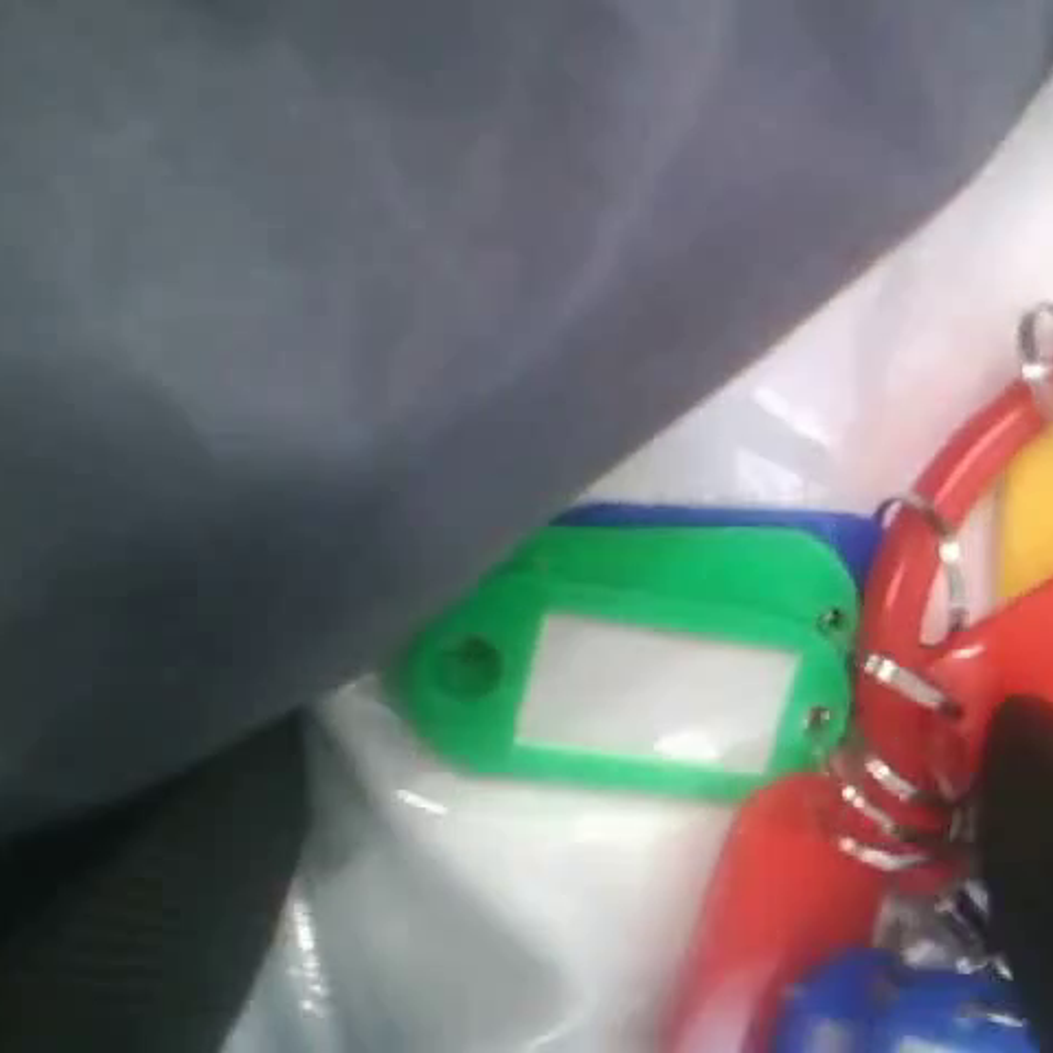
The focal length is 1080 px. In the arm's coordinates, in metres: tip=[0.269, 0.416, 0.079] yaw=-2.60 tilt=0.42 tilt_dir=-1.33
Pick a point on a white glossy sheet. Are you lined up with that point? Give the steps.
White glossy sheet: pixel (501, 944)
Spot straight below the gripper: (645, 766)
Gap right in the picture ~ -0.016 m
Gap up in the picture ~ -0.013 m
Picture right, in the arm's axes = (cos(yaw), sin(yaw)) = (cos(-2.60), sin(-2.60)) = (-0.857, -0.516)
Picture up, in the arm's axes = (-sin(yaw), cos(yaw)) = (0.516, -0.857)
Move = gap right * picture right + gap up * picture up = -0.016 * (-0.857, -0.516) + (-0.013) * (0.516, -0.857) = (0.007, 0.019) m
Target = tip + move = (0.269, 0.416) + (0.007, 0.019) = (0.276, 0.435) m
Length of the move = sqrt(0.007**2 + 0.019**2) = 0.02025 m
Lined up (within 0.02 m)? 0.02025 >= 0.02, so no
